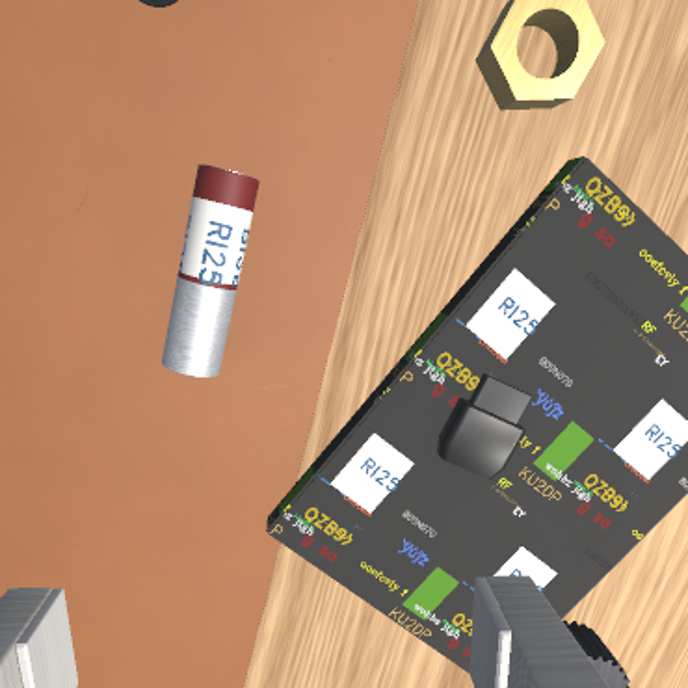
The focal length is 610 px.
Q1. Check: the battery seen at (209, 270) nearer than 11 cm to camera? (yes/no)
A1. no

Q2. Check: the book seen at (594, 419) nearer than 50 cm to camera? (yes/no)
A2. yes

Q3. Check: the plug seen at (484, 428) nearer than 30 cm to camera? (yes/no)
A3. yes

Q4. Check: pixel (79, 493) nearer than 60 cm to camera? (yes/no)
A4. yes

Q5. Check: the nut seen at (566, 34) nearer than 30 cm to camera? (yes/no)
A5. yes

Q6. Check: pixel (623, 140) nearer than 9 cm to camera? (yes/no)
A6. no

